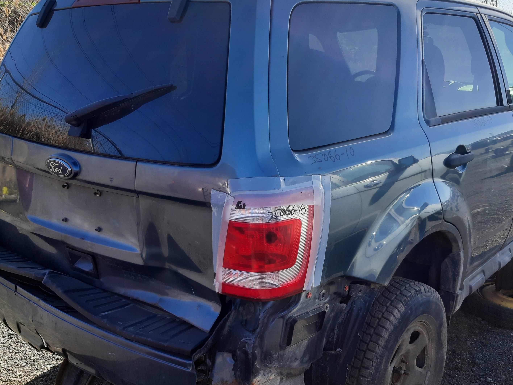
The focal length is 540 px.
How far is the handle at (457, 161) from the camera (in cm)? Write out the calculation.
Endpoints: (444, 165), (474, 154)
Real size ≈ 11.9 cm
Size in the image = √((474 - 444)² + (165 - 154)²) = 32 px
Depth = focal length × real size / size in the image = 540 × 11.9 / 32 = 200.8 cm
